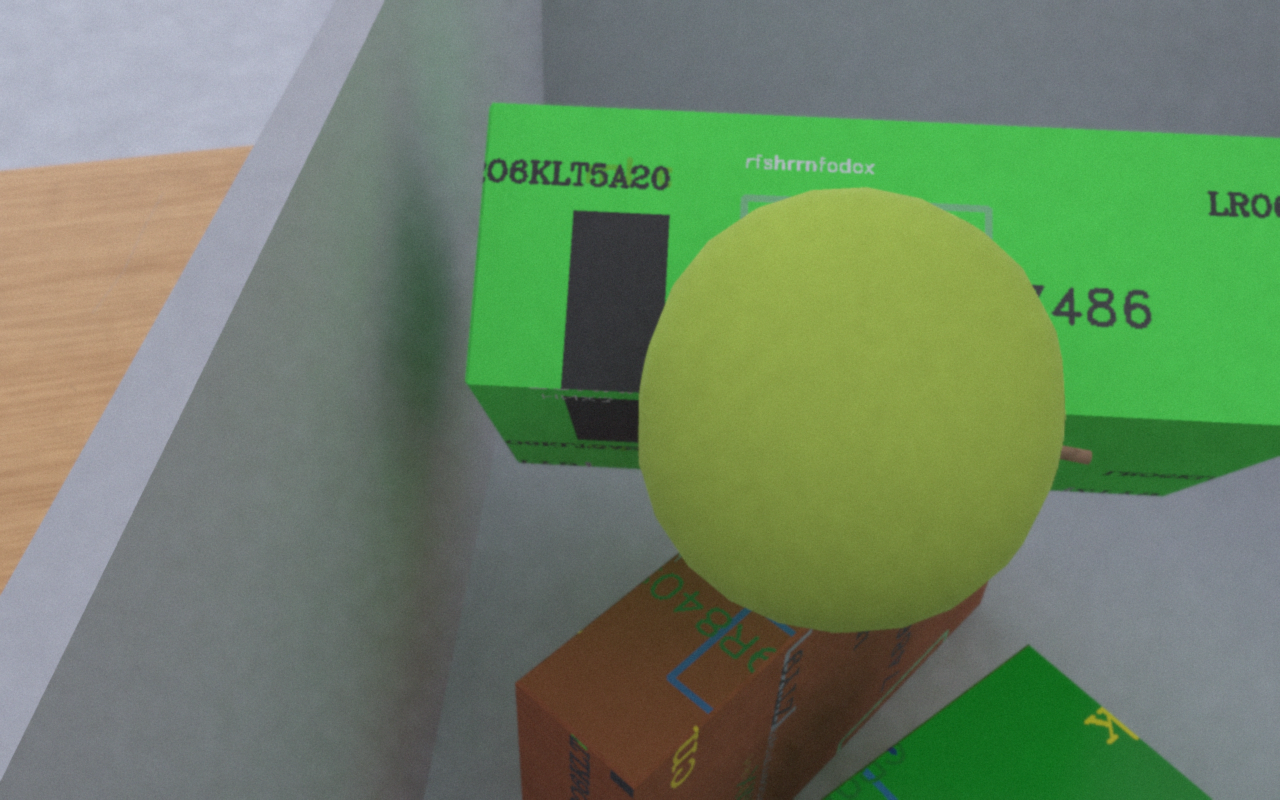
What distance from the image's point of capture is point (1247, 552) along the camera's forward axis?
1.424 feet

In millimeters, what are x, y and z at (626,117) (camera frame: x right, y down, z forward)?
(-3, -62, 263)

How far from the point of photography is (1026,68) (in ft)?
1.750

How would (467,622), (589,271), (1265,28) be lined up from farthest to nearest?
(1265,28) → (467,622) → (589,271)

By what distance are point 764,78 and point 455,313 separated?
24.9cm

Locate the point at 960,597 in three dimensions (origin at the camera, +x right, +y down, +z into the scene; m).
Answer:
(0.052, 0.032, 0.195)

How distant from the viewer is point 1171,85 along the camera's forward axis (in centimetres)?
53.5

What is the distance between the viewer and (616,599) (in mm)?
408

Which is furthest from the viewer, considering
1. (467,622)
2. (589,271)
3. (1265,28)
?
(1265,28)

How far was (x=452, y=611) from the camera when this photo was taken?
383mm

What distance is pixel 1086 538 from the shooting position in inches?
17.18

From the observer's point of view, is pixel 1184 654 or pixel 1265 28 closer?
pixel 1184 654

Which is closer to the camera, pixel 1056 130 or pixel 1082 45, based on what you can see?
pixel 1056 130

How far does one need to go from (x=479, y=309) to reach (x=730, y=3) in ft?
1.035

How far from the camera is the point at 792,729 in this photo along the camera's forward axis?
318 mm

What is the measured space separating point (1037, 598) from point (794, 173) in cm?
22.0

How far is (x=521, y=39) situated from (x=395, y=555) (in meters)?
0.249

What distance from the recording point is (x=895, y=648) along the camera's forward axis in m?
0.356

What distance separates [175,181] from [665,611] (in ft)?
1.375

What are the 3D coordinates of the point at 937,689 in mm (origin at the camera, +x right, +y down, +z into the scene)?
(95, 93, 386)

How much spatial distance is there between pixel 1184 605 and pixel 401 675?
0.888ft

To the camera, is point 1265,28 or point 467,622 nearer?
point 467,622

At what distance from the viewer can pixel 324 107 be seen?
215mm
